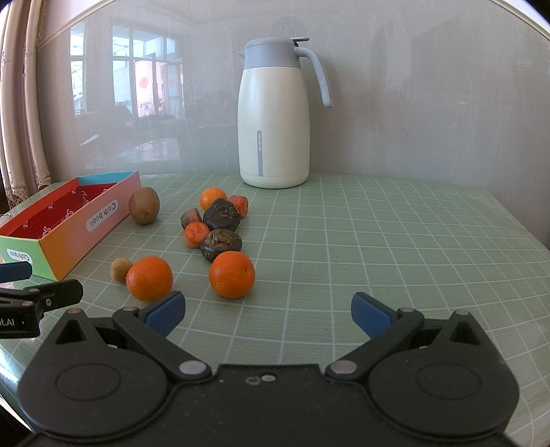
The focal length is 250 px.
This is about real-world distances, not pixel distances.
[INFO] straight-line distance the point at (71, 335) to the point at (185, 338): 4.7 inches.
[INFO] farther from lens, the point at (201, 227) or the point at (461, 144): The point at (461, 144).
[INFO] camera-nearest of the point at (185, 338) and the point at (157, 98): The point at (185, 338).
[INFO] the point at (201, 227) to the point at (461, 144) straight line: 22.8 inches.
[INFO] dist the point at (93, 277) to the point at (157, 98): 17.8 inches.
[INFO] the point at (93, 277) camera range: 9.3 inches.
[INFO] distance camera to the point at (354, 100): 17.7 inches.
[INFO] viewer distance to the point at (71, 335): 2.6 inches.
